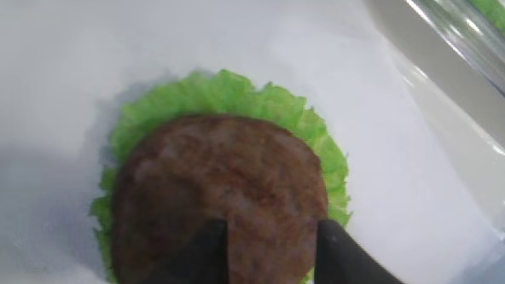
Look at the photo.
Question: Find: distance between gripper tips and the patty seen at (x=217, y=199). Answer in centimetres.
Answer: 4.9 centimetres

